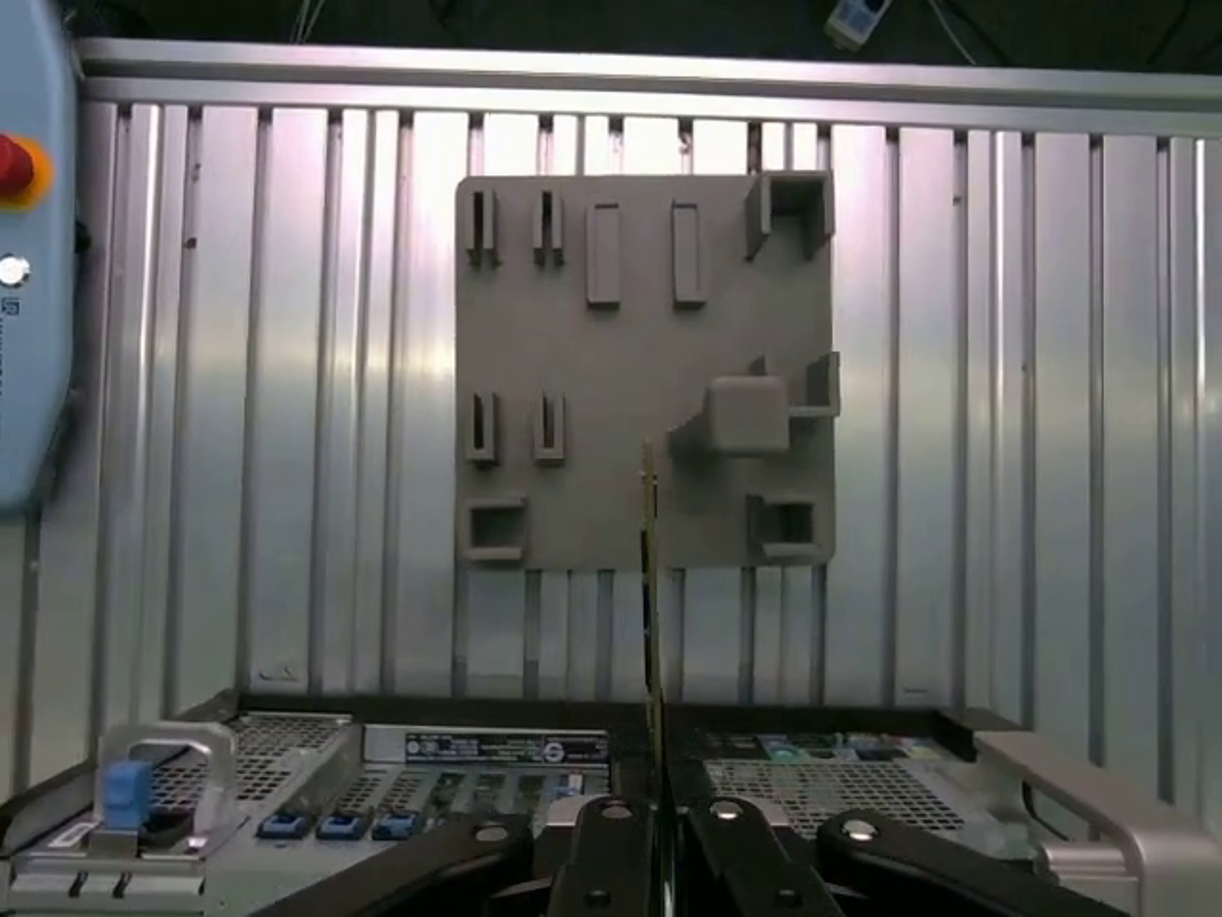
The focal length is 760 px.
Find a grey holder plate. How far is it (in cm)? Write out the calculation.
Position in the image: (634, 310)
Opposite edges: (456, 375), (838, 368)
Apparent span = sqrt((838 - 456)^2 + (375 - 368)^2) = 382 px
Physical span: about 20.2 cm
Distance from the camera = focal length * physical span / apparent span = 760 * 20.2 / 382 = 40.2 cm
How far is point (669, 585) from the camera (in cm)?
41.8
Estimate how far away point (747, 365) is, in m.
0.416
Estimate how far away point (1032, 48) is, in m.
1.298
